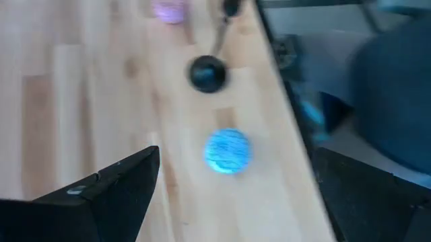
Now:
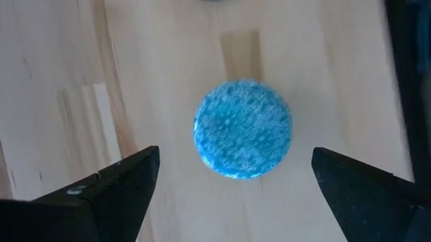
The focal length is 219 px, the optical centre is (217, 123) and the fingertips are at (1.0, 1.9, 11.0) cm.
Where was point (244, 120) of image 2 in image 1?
[230, 145]
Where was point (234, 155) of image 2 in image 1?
[227, 160]
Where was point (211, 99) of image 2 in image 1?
[213, 136]
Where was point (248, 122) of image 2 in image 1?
[232, 145]
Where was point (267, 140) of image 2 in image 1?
[241, 153]
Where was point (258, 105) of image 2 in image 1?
[235, 138]
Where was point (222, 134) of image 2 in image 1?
[220, 151]
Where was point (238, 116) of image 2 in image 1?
[227, 143]
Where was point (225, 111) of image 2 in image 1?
[221, 141]
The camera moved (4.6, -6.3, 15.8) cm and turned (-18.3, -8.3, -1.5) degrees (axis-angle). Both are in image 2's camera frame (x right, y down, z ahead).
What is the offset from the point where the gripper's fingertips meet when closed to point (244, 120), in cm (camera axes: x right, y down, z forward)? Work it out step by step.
Same point in image 1: (230, 145)
Lens distortion: small
With the camera's turn undone = (230, 145) rotated by (18.3, 8.3, 1.5) degrees = (264, 75)
Shift in y = 75 - 120 = -45 px
Pixels from centre = 75 - 123 = -48 px
Depth = (focal length × move down - pixels from centre × move ahead) / shift = (219 × (-6.3) - (-48) × 15.8) / (-45) = (-1379.7 - (-758.4)) / (-45) = -621.3 / (-45) = 13.8 cm
Right of the camera = (x - centre x) × depth / focal length = (244 - 217) × 13.8 / 219 = 1.7 cm
Down from the camera = (y - centre y) × depth / focal length = (120 - 123) × 13.8 / 219 = -0.2 cm
Offset = (right, down, depth) - fingertips = (1.7, -0.2, 13.8) - (1.0, 1.9, 11.0) = (0.7, -2.1, 2.8) cm
Between the fingers? no
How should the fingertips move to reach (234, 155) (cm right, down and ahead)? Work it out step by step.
Same point in image 1: (227, 160)
Lens distortion: small
With the camera's turn undone = (227, 160) rotated by (18.3, 8.3, 1.5) degrees = (259, 90)
Shift in y = 90 - 155 = -65 px
Pixels from centre = 90 - 123 = -33 px
Depth = (focal length × move down - pixels from centre × move ahead) / shift = (219 × (-6.3) - (-33) × 15.8) / (-65) = (-1379.7 - (-521.4)) / (-65) = -858.3 / (-65) = 13.2 cm
Right of the camera = (x - centre x) × depth / focal length = (234 - 217) × 13.2 / 219 = 1.0 cm
Down from the camera = (y - centre y) × depth / focal length = (155 - 123) × 13.2 / 219 = 1.9 cm
Offset = (right, down, depth) - fingertips = (1.0, 1.9, 13.2) - (1.0, 1.9, 11.0) = (0.0, 0.0, 2.2) cm
Between the fingers? no
